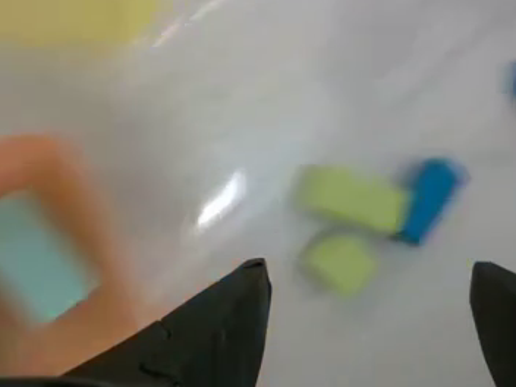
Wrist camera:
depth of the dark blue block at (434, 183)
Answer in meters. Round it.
That's 0.33m.
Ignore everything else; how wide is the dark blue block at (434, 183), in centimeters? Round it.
Roughly 3cm.
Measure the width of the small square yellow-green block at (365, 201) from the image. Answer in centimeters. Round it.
3cm wide.
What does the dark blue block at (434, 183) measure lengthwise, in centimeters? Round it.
Best guess, 6cm.
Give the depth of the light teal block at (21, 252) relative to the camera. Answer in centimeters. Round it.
22cm or so.
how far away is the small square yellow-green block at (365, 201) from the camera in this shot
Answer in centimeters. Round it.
It's 30cm away.
